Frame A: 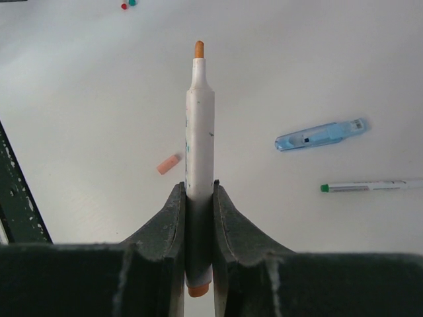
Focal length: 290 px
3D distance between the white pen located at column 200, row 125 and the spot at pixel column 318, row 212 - 281 millimetres
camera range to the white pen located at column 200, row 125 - 118 millimetres
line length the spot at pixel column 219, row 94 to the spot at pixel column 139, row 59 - 148 millimetres
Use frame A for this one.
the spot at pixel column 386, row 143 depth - 368 millimetres
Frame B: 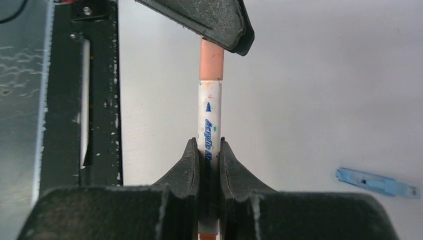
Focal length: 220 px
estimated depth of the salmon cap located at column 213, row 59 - 113 millimetres
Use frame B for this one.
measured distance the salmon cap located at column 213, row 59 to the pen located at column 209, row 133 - 39 millimetres
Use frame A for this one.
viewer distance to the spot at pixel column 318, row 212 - 351 millimetres
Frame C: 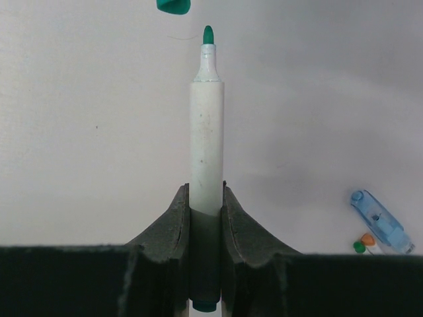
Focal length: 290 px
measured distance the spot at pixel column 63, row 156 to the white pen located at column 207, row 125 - 133 millimetres
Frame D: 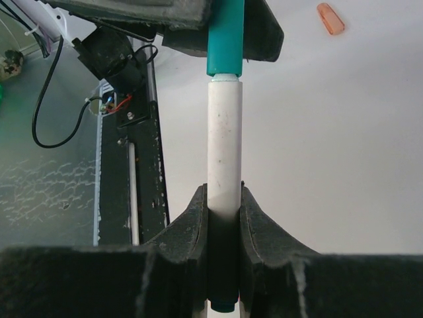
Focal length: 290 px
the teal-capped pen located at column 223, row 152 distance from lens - 103 millimetres
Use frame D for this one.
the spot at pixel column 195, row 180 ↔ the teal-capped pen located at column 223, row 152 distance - 359 millimetres
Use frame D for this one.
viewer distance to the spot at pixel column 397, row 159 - 366 millimetres
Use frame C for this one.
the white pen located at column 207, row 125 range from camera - 102 millimetres
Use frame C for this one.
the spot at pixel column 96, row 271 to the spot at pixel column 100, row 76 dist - 177 millimetres
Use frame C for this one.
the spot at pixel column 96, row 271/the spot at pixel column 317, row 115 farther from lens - The spot at pixel column 317, row 115
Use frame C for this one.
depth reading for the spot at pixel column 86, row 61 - 181 millimetres
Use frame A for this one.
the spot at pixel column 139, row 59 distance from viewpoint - 454 millimetres
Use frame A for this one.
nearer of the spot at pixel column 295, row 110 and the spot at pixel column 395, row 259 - The spot at pixel column 395, row 259
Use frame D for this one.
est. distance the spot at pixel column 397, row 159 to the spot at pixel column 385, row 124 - 57 millimetres
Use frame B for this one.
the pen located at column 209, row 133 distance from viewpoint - 116 millimetres
